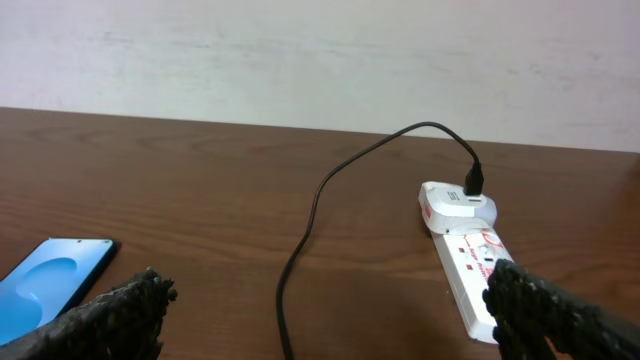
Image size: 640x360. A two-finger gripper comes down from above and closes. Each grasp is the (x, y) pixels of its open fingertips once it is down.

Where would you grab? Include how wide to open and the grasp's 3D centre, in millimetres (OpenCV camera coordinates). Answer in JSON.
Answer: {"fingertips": [[433, 270], [515, 264]], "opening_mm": 89, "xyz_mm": [158, 88, 321]}

